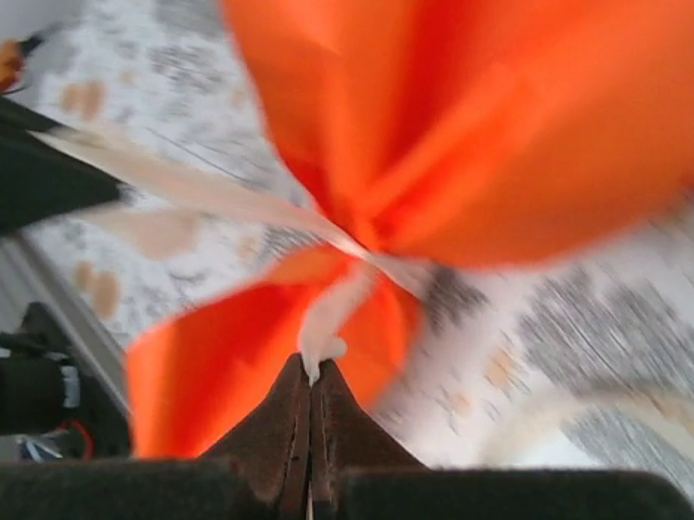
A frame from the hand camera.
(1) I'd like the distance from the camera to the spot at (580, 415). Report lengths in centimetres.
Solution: 25.1 centimetres
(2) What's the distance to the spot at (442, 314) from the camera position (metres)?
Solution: 0.295 metres
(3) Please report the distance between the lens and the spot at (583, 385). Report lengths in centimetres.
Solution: 25.2 centimetres
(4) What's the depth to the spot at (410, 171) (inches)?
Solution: 9.1 inches
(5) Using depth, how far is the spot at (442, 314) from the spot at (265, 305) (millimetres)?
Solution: 88 millimetres
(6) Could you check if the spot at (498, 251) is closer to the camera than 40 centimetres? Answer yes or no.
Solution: Yes
